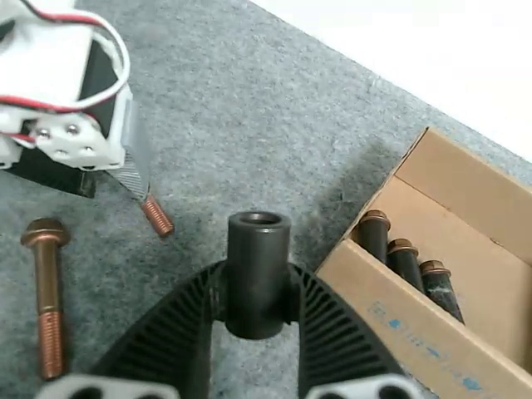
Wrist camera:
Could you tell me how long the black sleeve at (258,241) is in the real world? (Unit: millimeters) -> 40
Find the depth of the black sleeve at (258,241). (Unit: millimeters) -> 110
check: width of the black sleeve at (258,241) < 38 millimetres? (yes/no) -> Yes
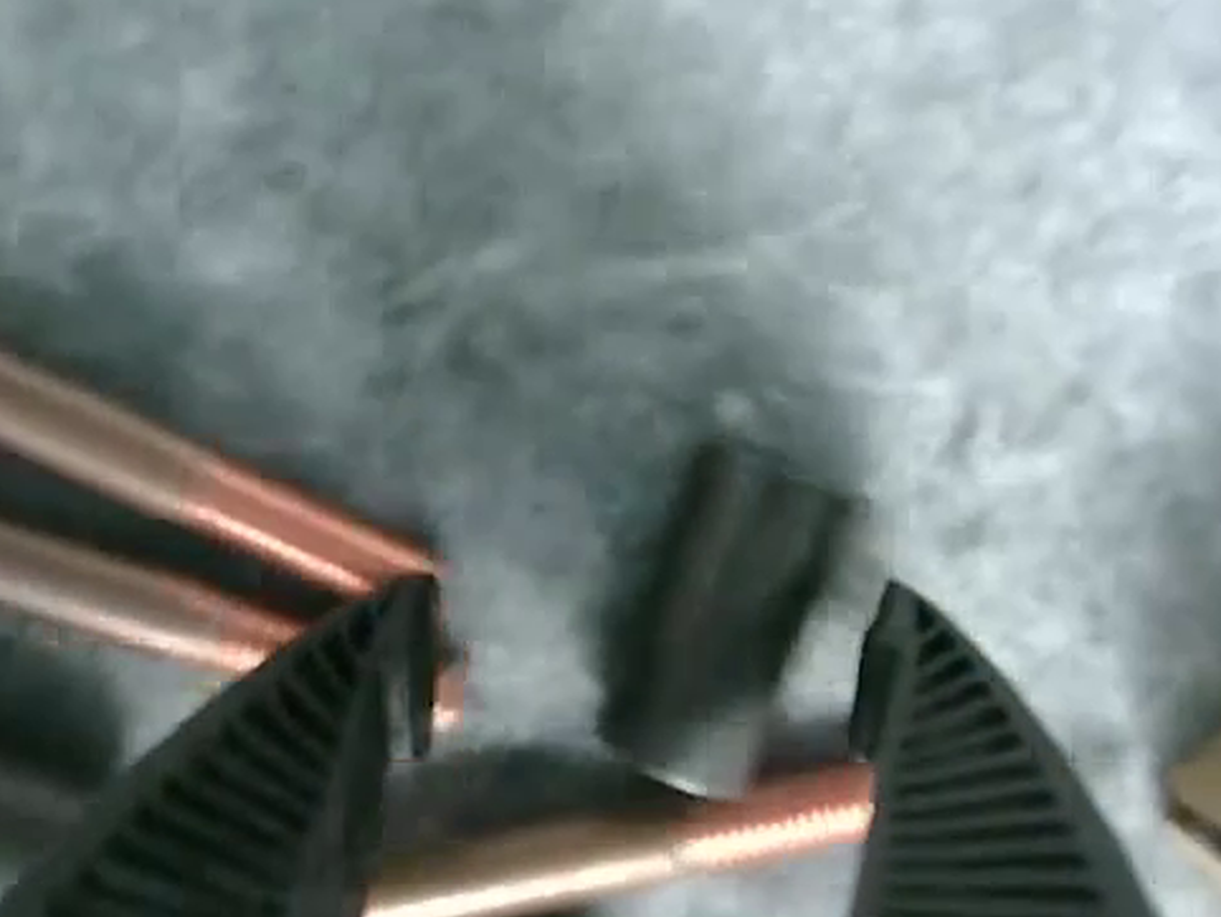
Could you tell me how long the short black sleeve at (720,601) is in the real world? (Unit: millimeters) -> 33
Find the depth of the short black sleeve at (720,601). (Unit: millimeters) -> 108
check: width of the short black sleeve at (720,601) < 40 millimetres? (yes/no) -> Yes
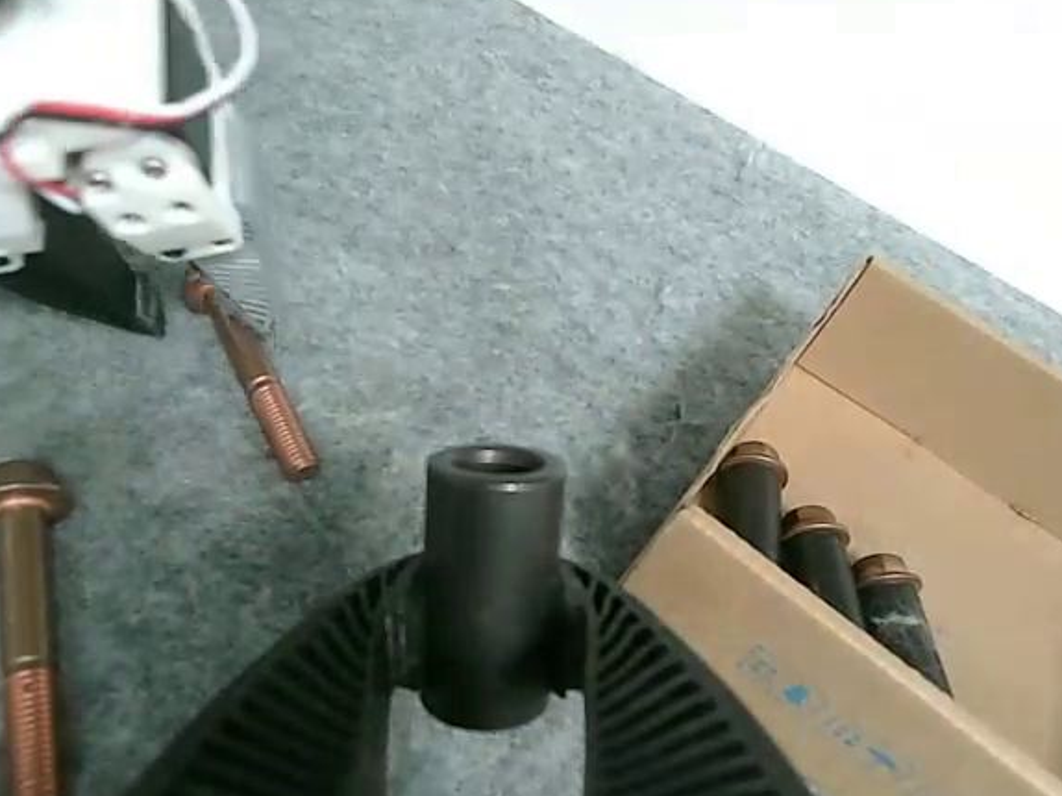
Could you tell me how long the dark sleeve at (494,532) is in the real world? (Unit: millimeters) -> 41
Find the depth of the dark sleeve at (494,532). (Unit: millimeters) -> 113
